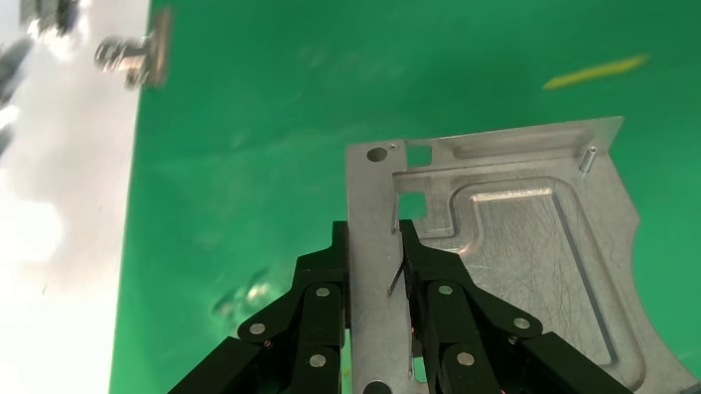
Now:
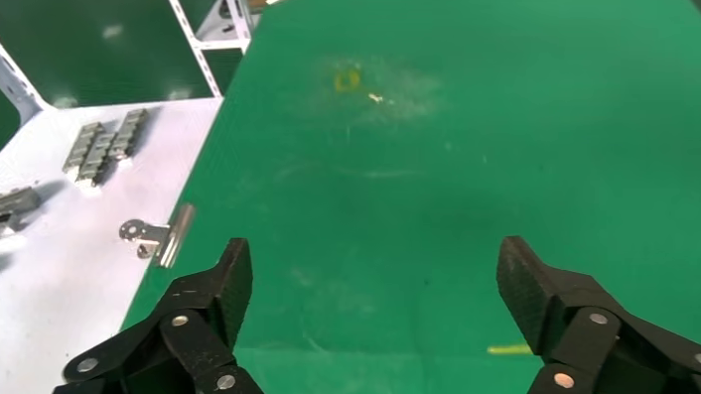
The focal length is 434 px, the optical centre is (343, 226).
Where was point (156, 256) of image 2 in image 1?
[146, 77]
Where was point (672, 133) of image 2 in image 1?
out of view
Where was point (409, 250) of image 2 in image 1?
out of view
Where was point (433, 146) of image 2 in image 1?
out of view
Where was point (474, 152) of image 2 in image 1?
out of view
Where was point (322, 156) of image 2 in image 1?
out of view
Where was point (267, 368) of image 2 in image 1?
[297, 162]
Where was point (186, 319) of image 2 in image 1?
on the gripper
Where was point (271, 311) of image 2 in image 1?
[286, 103]
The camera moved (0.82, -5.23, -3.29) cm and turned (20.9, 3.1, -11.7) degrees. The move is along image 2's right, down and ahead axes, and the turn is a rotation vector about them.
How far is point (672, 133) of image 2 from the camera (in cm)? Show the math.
Same point in image 1: out of view, so can't triangulate
Estimated depth ~ 43.6 cm
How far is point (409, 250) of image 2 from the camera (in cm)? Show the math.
Same point in image 1: out of view, so can't triangulate
Estimated depth ~ 39.0 cm
